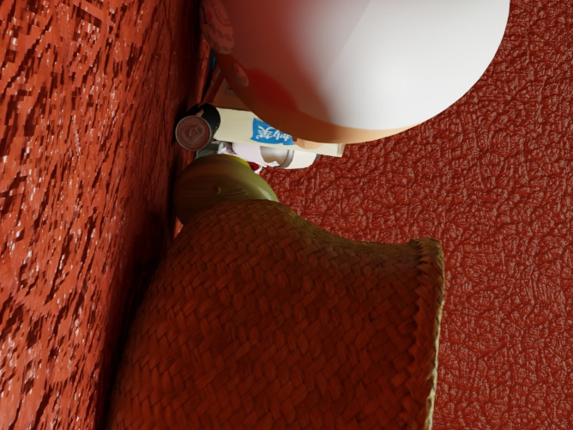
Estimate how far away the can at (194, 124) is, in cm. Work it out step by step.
Opposite edges: (197, 105), (197, 151)
Physical span ≈ 4.0 cm
Apparent span = 151 - 105 = 46 px
Focal length ≈ 790 px
Depth = focal length · physical span / apparent span = 790 · 4.0 / 46 = 68.7 cm
